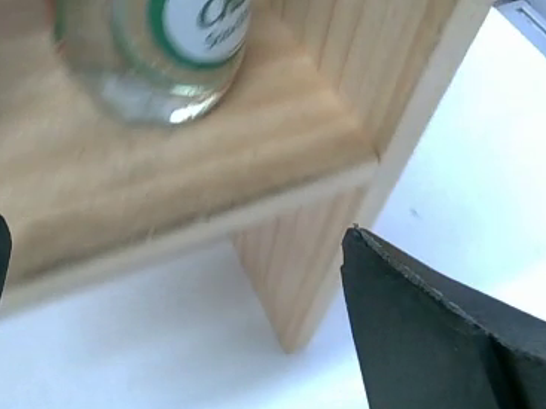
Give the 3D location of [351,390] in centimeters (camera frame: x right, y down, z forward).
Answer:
(4.8, 11.5, 37.8)

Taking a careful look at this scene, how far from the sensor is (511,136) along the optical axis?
50.8cm

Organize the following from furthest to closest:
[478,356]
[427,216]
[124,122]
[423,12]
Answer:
[427,216]
[124,122]
[423,12]
[478,356]

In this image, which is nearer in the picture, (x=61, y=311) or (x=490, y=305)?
(x=490, y=305)

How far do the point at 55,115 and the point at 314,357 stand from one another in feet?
0.823

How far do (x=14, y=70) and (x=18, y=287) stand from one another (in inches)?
3.44

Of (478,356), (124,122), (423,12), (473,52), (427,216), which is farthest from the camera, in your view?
(473,52)

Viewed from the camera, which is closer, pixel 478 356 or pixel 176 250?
pixel 478 356

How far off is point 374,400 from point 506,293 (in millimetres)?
332

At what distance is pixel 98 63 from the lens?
0.577ft

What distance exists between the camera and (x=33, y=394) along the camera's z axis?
345 millimetres

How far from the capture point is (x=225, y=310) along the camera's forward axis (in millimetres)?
392

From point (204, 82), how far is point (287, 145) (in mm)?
37

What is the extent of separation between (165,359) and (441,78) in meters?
0.263

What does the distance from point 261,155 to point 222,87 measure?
0.088 ft

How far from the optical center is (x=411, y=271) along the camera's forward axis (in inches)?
4.49

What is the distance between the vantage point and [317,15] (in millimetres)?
208

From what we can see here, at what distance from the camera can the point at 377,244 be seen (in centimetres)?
13.1

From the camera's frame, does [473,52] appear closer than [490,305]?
No

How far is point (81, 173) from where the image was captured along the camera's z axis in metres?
0.184

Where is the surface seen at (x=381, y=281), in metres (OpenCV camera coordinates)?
(0.022, 0.015, 0.123)

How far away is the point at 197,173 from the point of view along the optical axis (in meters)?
0.190

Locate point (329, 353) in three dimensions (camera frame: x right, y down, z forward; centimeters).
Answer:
(3.5, 9.5, 38.8)
